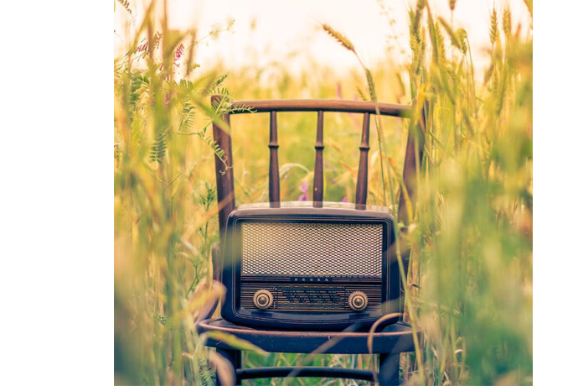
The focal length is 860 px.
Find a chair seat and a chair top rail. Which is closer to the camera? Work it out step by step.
Chair seat: at (315, 338), depth ~ 154.3 cm
Chair top rail: at (322, 106), depth ~ 176.6 cm
Compare the depths: 154.3 < 176.6
Answer: chair seat
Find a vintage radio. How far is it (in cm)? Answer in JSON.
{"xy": [310, 265], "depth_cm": 157.6}
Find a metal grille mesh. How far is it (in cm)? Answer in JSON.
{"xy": [311, 249], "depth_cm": 157.4}
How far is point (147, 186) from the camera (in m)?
1.492
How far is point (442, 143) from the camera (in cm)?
157.9
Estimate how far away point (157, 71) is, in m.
1.506
